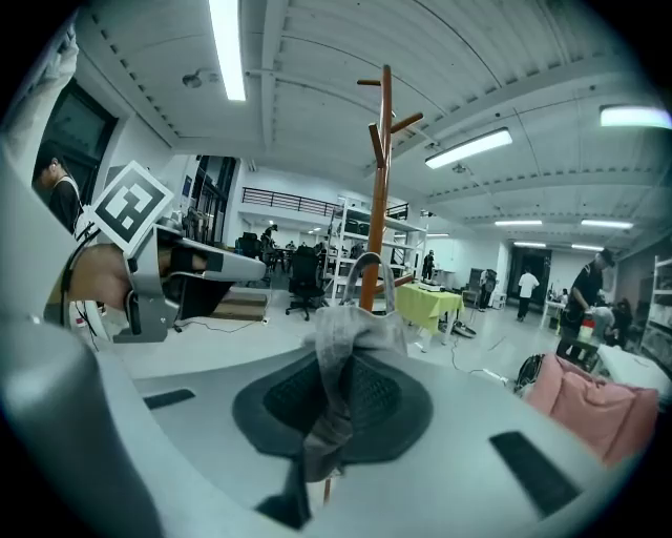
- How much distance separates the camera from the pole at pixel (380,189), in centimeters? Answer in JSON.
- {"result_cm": 30.7}
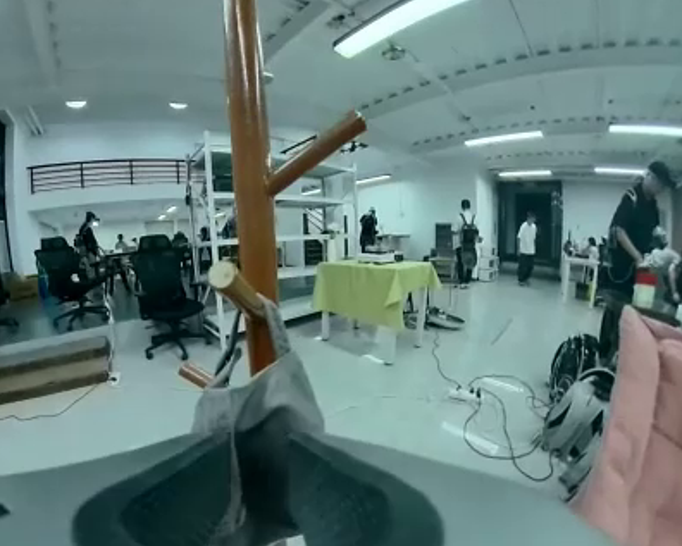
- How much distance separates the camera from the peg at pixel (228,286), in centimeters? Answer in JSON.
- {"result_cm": 13.0}
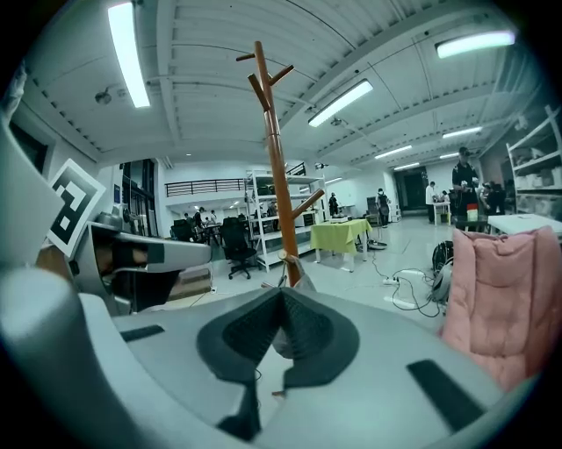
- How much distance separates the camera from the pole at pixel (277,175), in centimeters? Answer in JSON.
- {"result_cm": 28.1}
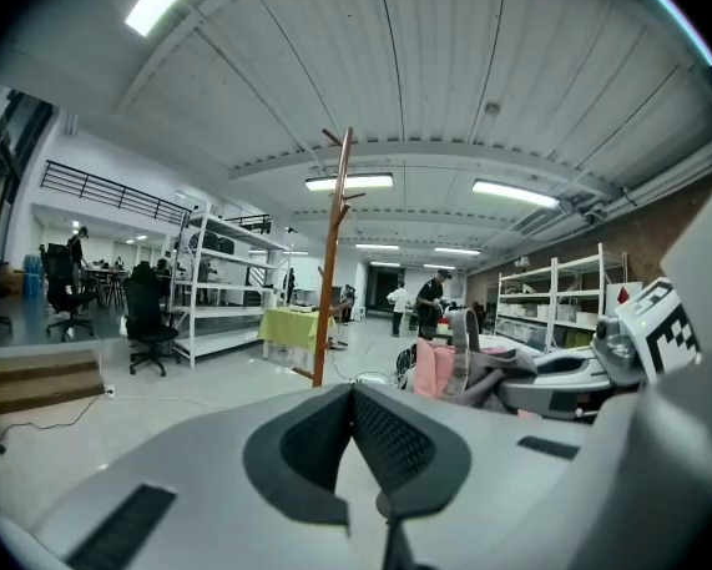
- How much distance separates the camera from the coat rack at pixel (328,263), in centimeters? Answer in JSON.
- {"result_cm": 56.2}
